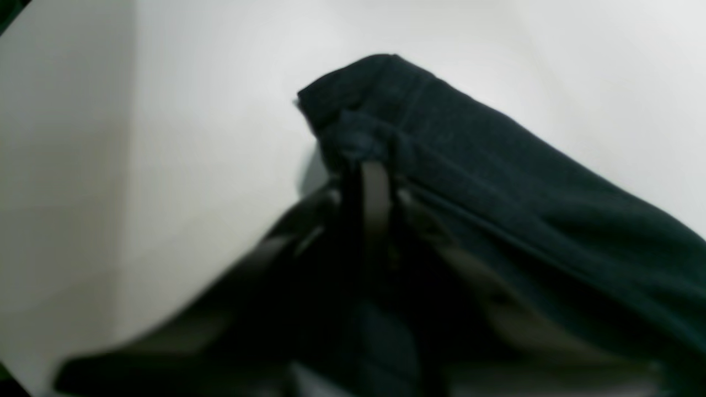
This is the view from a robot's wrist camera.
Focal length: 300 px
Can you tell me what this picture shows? A dark, bluish-green piece of folded fabric lies on a pale, plain surface, with blurry dark shapes in the foreground.
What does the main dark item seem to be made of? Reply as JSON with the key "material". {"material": "fabric"}
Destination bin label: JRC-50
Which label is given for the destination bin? The destination bin is labelled JRC-50.
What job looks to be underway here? Possibly handling or folding fabric
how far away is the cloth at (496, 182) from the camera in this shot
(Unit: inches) 5.3
